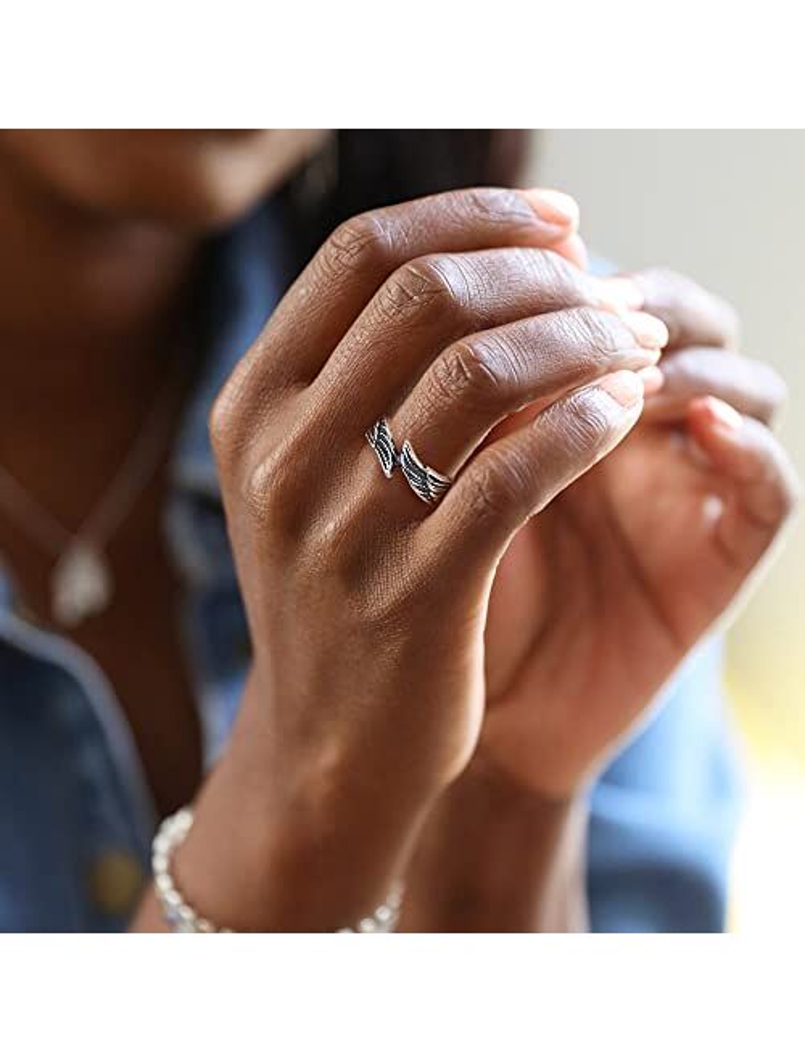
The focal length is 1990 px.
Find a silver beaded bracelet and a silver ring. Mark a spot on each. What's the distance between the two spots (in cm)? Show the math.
Silver beaded bracelet: at (200, 924), depth ≈ 47.6 cm
Silver ring: at (406, 464), depth ≈ 38.4 cm
Gap across the image ≈ 11.8 cm
Depth gap = 47.6 − 38.4 = 9.2 cm
Straight-line distance = √(gap across the image² + depth gap²) = √(11.8² + 9.2²) = 15.0 cm
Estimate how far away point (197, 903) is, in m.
0.480
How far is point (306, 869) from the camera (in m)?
0.463
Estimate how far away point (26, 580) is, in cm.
67.0
